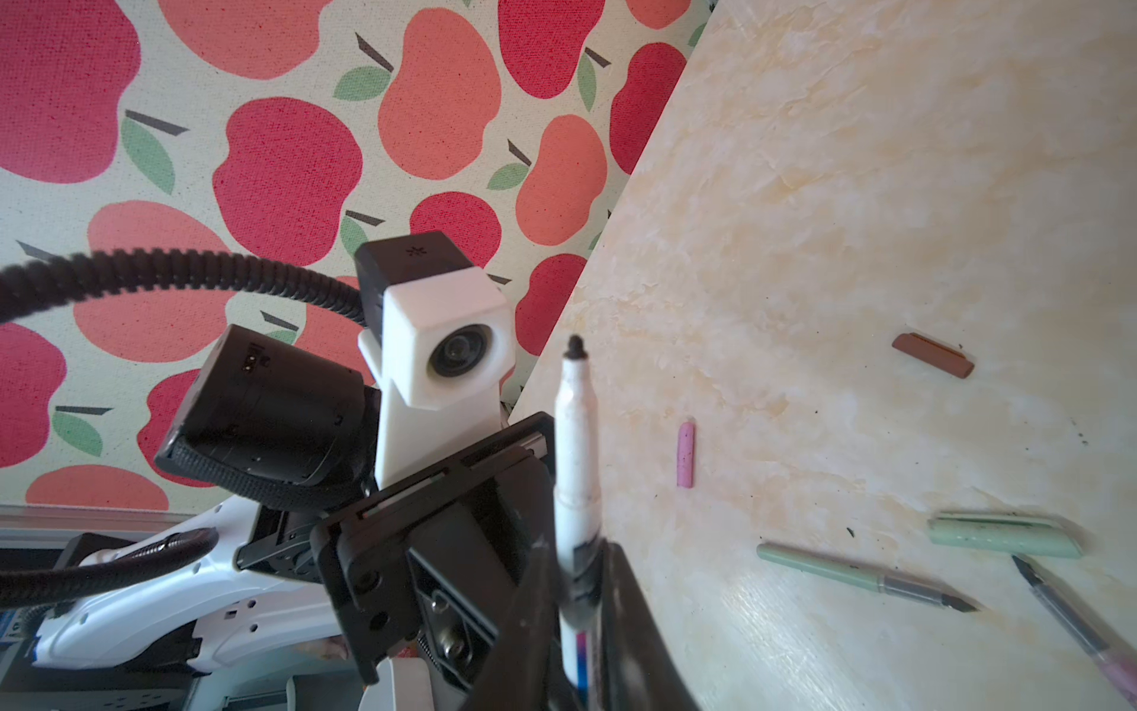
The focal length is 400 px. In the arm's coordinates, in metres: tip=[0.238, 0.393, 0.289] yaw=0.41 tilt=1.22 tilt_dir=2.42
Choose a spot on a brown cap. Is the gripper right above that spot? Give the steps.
Brown cap: pixel (935, 358)
Spot straight below the gripper: (903, 582)
Error right in the picture ≈ 0.064 m
Error up in the picture ≈ 0.119 m
Picture right, in the arm's axes = (cos(yaw), sin(yaw)) = (cos(0.41), sin(0.41)) = (0.917, 0.399)
Picture up, in the arm's axes = (-sin(yaw), cos(yaw)) = (-0.399, 0.917)
Move = error right × picture right + error up × picture up = 0.064 × (0.917, 0.399) + 0.119 × (-0.399, 0.917) = (0.011, 0.135) m
Goal = tip + move = (0.238, 0.393) + (0.011, 0.135) = (0.249, 0.528) m
Distance to move = √(0.011² + 0.135²) = 0.135 m
Lined up (within 0.02 m)? 0.135 ≥ 0.02, so no
